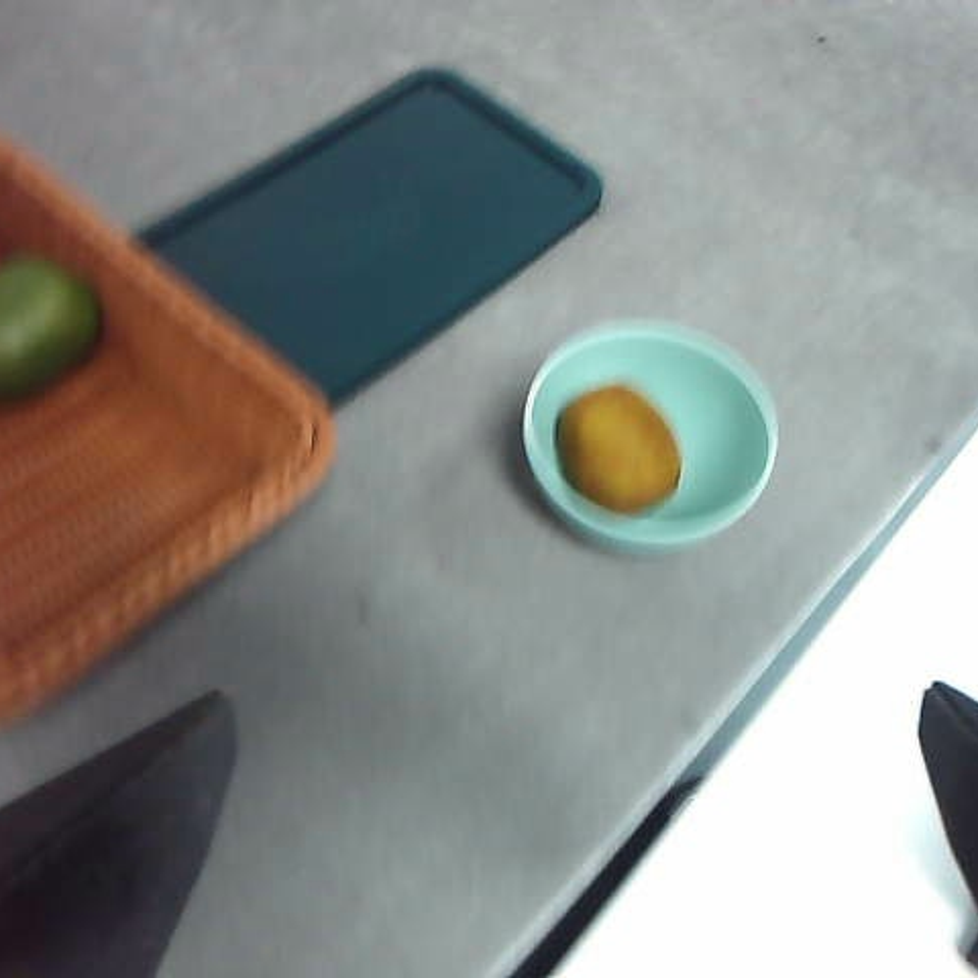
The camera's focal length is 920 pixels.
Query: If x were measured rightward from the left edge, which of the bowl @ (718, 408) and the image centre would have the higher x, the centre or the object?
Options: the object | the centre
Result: the object
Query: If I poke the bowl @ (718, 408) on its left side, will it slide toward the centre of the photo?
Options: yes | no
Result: no
